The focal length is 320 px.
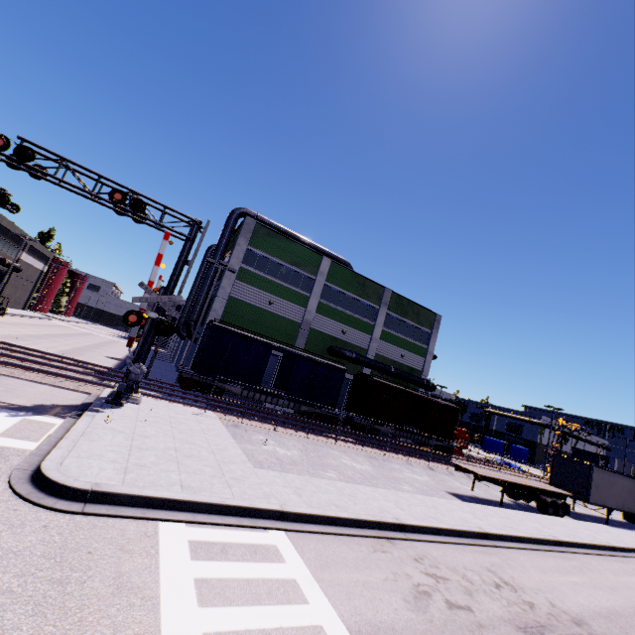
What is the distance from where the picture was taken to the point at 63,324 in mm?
53906

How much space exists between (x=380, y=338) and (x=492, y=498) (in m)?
17.0

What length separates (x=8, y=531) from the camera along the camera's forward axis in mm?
4863

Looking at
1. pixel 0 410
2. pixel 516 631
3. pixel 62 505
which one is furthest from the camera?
pixel 0 410

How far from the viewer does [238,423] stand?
17312 mm

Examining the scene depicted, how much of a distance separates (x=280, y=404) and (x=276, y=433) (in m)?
5.33

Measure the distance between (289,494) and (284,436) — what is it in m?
8.97

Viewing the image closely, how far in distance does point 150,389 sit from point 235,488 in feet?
39.9

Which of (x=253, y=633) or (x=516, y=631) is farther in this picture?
(x=516, y=631)

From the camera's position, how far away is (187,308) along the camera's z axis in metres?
38.6

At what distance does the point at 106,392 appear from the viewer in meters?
14.4

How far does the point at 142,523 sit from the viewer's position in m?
6.10

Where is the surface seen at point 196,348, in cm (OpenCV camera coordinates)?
(-960, 249, 2530)

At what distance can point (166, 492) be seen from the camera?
6.95m

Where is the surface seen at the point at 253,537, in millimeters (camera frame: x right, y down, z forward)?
(-1374, 4718, 6816)

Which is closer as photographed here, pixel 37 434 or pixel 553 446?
pixel 37 434

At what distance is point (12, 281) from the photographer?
1849 inches

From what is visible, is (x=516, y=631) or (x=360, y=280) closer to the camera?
(x=516, y=631)

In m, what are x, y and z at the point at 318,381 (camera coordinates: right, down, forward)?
(0.12, 4.96, 24.61)

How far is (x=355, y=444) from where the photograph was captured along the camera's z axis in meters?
21.4

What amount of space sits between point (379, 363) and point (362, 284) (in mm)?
8318

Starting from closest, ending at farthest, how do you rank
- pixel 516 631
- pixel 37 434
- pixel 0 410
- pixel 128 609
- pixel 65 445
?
pixel 128 609
pixel 516 631
pixel 65 445
pixel 37 434
pixel 0 410

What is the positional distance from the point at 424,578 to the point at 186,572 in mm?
5393
